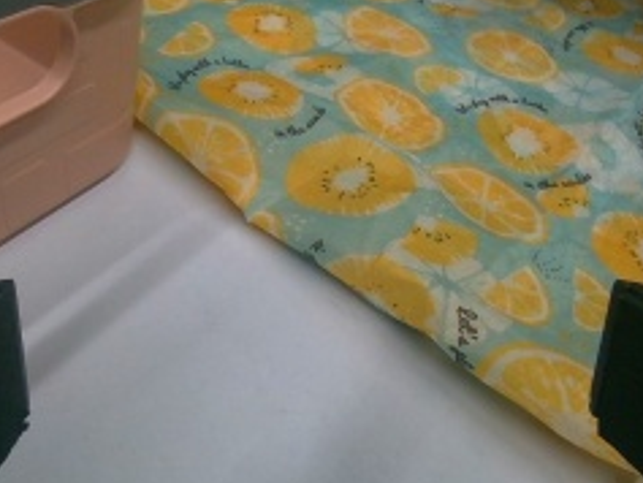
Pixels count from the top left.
Tell me if the point at column 17, row 150 is farther away than the bag at column 440, row 139.
1. Yes
2. No
2. No

Please tell me the depth of the point at column 150, row 44 as seen from the camera.
1. 21.8 in
2. 10.4 in
3. 4.9 in
2. 10.4 in

Compute the depth of the point at column 131, row 337 in camera coordinates.
1. 6.7 in
2. 43.6 in
3. 12.5 in
4. 23.4 in
1. 6.7 in

How far is the point at column 126, row 88 from me, looking through this camera?
1. 7.4 in
2. 4.1 in
3. 1.3 in
4. 2.3 in
1. 7.4 in

Give me the range from the camera to the point at column 530, row 172.
1. 5.5 in
2. 19.9 in
3. 10.5 in
4. 37.7 in
3. 10.5 in

